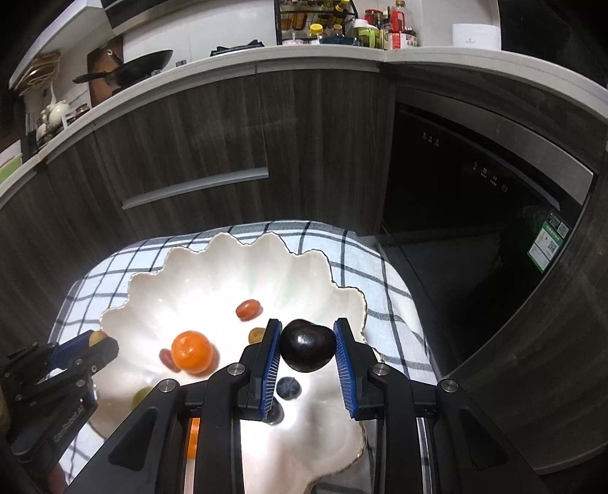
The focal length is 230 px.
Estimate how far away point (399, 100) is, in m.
0.517
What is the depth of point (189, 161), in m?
0.634
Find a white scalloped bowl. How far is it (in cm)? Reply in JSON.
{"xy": [213, 266], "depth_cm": 26.6}
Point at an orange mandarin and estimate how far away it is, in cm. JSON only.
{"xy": [191, 350], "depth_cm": 19.1}
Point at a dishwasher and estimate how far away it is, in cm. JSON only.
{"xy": [475, 190], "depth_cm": 35.0}
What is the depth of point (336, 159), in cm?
71.3
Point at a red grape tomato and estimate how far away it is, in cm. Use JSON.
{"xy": [248, 309], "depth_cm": 24.6}
